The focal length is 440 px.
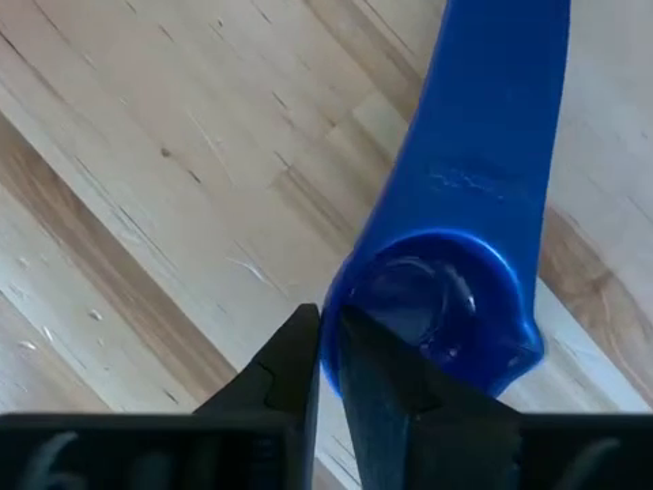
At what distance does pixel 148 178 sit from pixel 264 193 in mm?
36

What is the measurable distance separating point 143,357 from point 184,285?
0.096 feet

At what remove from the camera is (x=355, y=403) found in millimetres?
87

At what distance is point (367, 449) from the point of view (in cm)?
8.0

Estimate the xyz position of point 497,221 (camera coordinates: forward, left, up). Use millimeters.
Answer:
(104, -39, 5)

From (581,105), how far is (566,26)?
0.021 m

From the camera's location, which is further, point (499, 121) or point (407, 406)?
point (499, 121)

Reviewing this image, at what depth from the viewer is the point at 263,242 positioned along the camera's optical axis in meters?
0.132

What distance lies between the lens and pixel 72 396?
144 millimetres

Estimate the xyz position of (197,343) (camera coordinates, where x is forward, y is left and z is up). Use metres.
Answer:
(0.138, 0.041, -0.032)

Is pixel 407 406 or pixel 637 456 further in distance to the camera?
pixel 407 406

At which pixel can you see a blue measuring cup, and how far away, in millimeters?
(438, 294), 113 millimeters

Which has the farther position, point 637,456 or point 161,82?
point 161,82

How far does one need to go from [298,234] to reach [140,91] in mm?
63

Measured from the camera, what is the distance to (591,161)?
12.5 cm

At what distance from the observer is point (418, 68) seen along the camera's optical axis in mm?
123

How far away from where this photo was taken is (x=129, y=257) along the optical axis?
13.5 centimetres

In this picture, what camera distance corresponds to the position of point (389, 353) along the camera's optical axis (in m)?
0.078
